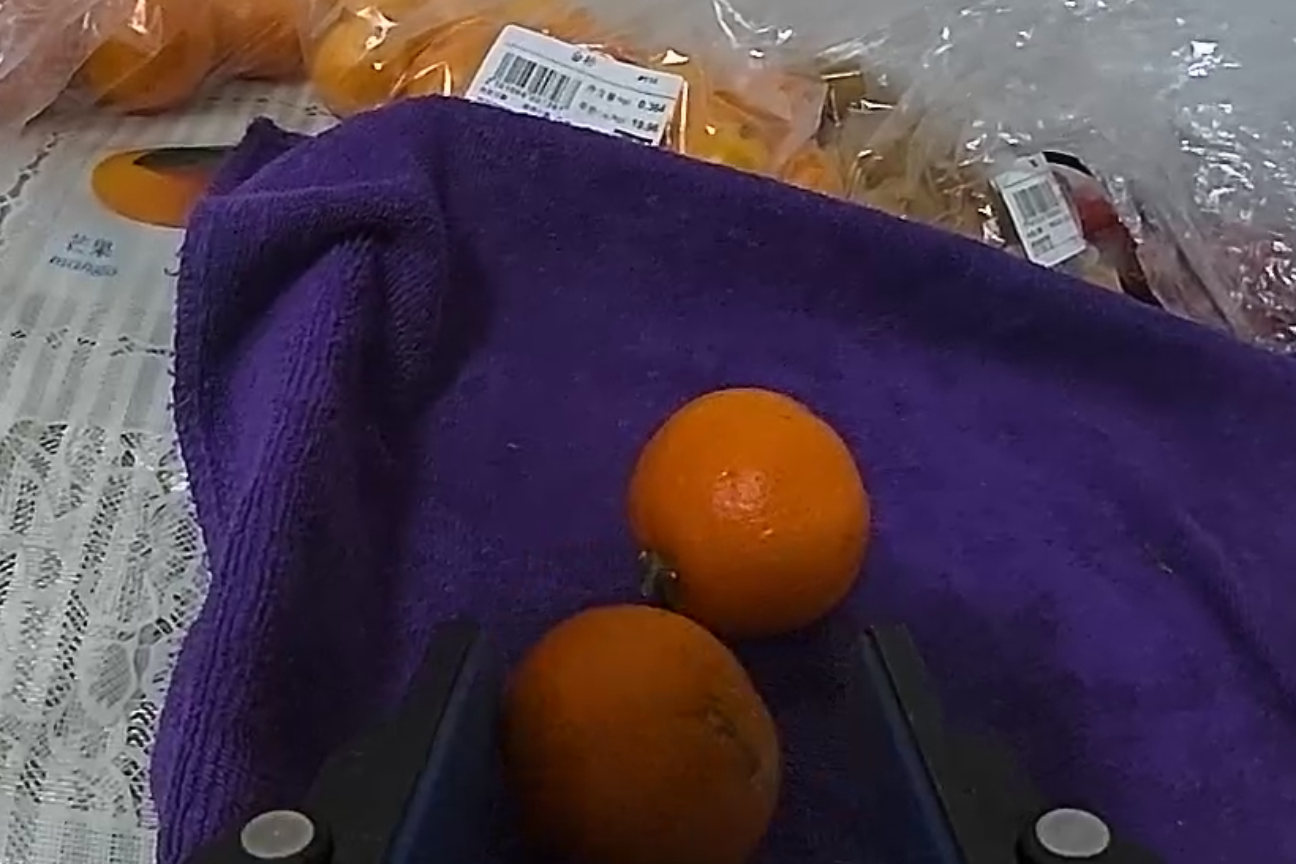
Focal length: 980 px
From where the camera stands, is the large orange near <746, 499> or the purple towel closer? large orange
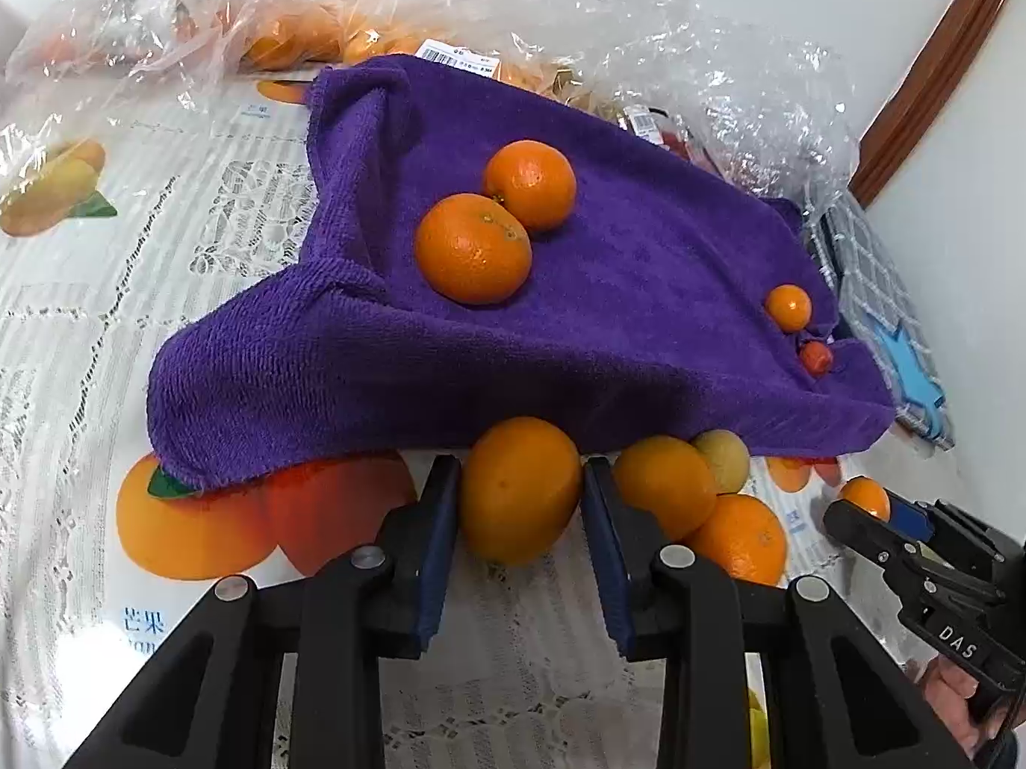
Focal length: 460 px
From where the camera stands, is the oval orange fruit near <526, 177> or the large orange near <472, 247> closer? large orange
